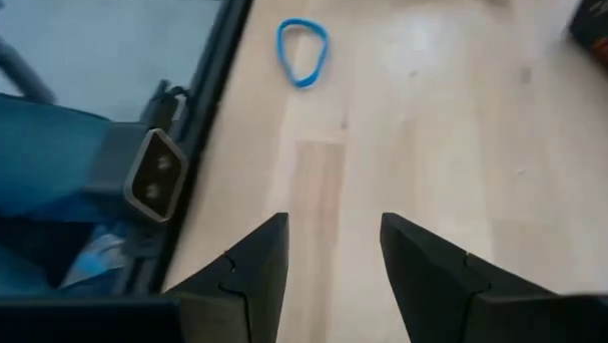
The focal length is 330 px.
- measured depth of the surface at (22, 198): 481mm.
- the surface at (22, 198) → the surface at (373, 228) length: 537mm.
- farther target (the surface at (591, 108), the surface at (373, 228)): The surface at (591, 108).
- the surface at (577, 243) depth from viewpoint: 192mm.
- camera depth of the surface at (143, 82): 1311mm.
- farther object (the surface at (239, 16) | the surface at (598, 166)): The surface at (239, 16).
